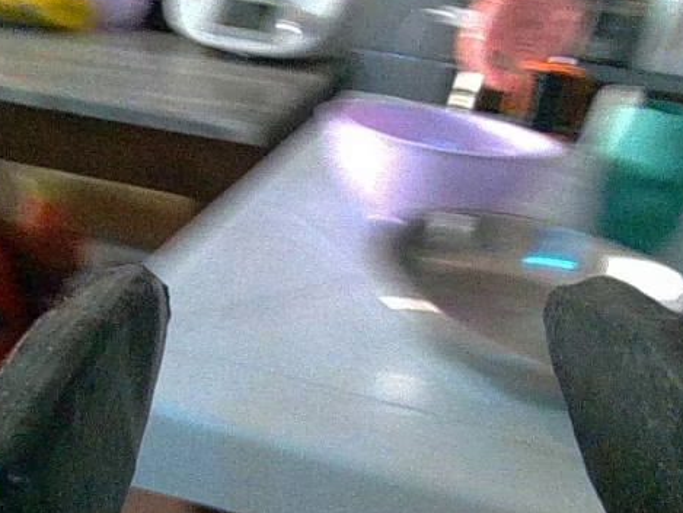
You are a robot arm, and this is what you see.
The estimated depth of point (268, 470) from the camera is 0.19 meters.
As the crow flies, point (268, 470) to point (482, 9) is 0.74 meters.
The distance between the lens and point (573, 257) is 0.33 meters.
